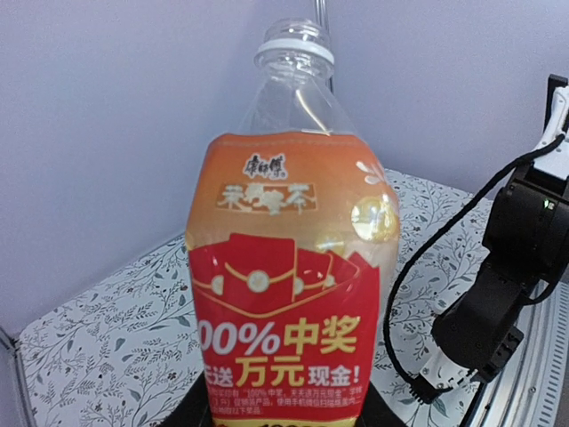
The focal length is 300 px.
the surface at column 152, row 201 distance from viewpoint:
67.8 cm
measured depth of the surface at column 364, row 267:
6.2 cm
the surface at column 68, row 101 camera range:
46.9 cm
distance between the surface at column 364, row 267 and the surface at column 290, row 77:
6.6 cm
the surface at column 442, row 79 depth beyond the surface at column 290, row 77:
64.0 cm
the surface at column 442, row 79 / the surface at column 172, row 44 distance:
72.4 cm
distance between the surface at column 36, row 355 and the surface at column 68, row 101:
50.7 cm
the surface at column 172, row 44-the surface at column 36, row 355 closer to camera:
the surface at column 36, row 355
